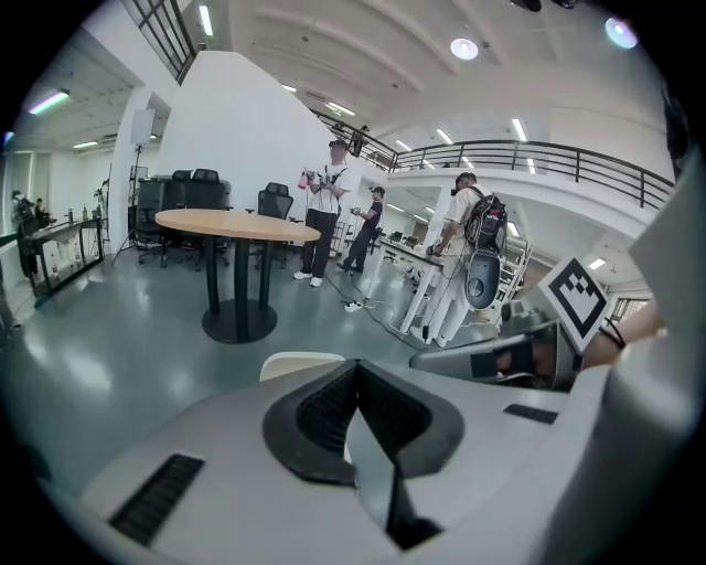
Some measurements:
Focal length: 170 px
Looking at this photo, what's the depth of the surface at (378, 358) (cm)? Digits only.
117.1
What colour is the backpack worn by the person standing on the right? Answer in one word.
Black
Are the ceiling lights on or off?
They are on
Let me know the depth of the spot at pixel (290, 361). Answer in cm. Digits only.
26.8
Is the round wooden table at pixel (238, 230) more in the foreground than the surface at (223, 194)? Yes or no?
Yes.
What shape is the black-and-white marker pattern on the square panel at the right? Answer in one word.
Checkered
